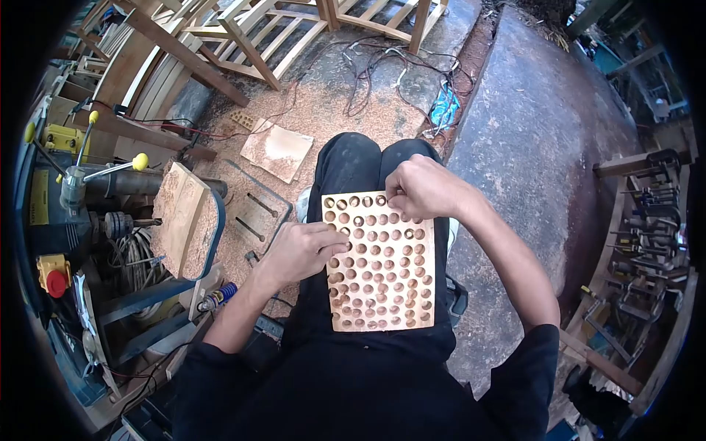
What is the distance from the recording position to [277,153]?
806 mm

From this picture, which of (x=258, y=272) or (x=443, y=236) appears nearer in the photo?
(x=258, y=272)

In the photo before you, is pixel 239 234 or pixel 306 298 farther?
pixel 239 234

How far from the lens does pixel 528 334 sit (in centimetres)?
22.5

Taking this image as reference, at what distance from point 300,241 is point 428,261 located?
0.199m

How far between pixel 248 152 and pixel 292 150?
20.0 centimetres

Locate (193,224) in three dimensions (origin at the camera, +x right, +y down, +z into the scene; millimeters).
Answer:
(-379, 22, 408)

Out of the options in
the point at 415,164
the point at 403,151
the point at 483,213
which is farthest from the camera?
the point at 403,151

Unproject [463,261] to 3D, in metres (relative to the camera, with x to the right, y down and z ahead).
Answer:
(0.394, 0.177, 0.799)

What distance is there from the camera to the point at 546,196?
2.504 ft

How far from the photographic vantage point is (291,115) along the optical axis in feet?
2.753

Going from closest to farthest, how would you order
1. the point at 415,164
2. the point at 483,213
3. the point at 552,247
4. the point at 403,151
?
the point at 483,213 < the point at 415,164 < the point at 403,151 < the point at 552,247

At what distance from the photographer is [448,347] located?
1.205 ft

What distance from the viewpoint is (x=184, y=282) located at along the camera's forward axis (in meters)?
0.621

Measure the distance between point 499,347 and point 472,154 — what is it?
879 mm

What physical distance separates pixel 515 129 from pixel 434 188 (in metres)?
0.859

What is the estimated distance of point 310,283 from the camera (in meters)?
0.386

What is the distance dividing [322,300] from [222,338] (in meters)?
0.186

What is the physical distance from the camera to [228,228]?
32.72 inches

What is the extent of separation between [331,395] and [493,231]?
37.4 cm

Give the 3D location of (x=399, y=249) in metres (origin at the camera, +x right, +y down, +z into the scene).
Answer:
(0.058, 0.054, 0.348)

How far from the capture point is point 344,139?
15.13 inches

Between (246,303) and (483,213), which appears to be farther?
(246,303)
